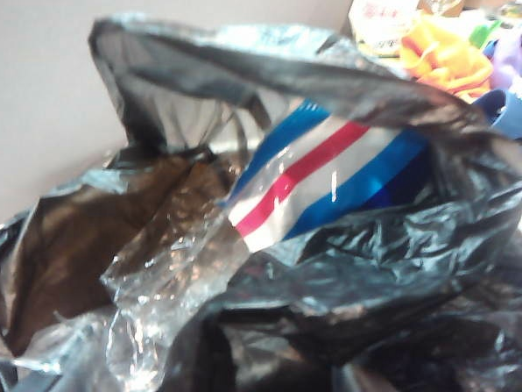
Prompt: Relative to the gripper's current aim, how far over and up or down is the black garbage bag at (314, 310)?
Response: 23mm right and 17mm up.

